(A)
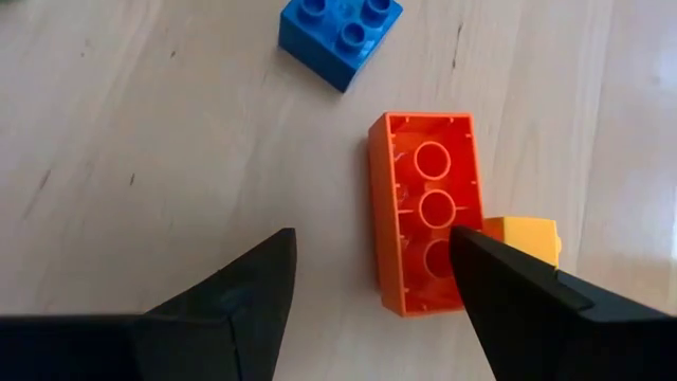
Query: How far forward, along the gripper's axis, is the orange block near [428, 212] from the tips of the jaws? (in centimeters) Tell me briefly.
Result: About 0.6 centimeters along the axis.
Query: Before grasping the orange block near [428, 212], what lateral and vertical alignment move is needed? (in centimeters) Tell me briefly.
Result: The offset is 1.9 centimeters right and 1.0 centimeters up.
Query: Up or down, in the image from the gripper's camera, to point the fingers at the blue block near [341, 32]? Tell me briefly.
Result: In the picture, up.
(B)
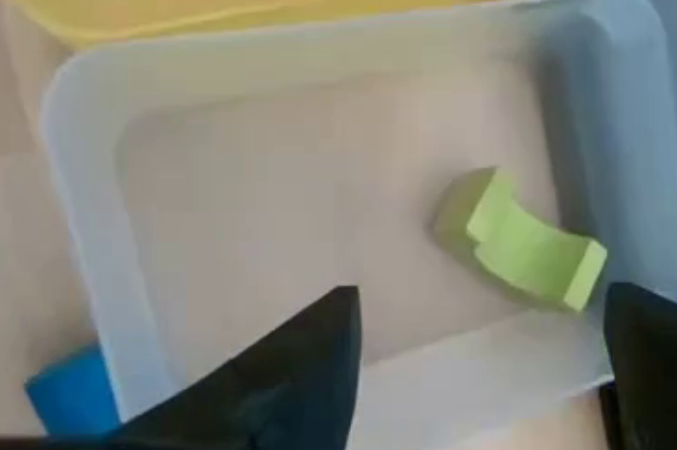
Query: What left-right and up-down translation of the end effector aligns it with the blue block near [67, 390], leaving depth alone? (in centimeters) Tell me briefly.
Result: Jog 11.5 centimeters left and 5.3 centimeters down.
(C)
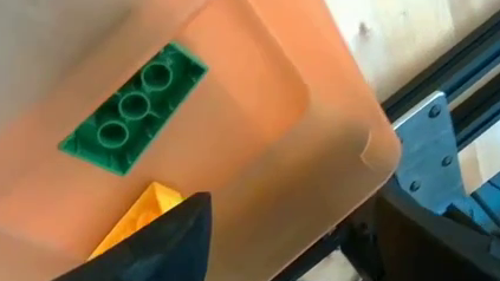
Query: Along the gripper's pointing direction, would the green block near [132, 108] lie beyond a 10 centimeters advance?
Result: nope
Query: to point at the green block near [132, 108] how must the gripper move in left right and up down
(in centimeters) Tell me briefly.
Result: Slide 6.6 centimeters left and 1.3 centimeters up.
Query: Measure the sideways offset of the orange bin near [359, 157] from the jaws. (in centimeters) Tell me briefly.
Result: For the orange bin near [359, 157]: 4.6 centimeters right.
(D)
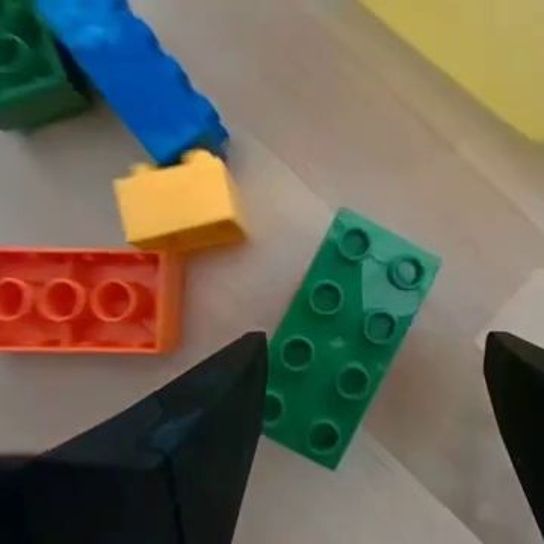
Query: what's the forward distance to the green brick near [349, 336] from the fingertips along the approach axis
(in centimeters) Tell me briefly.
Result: About 2.2 centimeters along the axis.
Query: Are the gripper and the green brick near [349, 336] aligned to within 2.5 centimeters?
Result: yep
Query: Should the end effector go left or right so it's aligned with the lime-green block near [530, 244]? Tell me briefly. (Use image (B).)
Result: Right, judging by the image.
